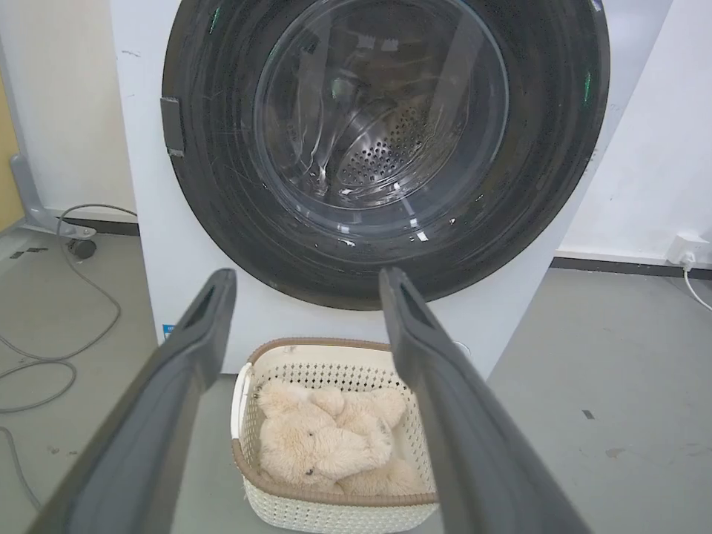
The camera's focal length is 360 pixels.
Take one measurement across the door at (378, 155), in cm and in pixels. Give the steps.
Real size ≈ 47.8 cm
Opposite edges: (170, 155), (588, 155)
Apparent size = 588 - 170 = 418 px
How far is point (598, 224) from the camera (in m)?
1.079
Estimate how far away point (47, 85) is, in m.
0.866
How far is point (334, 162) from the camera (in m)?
0.496
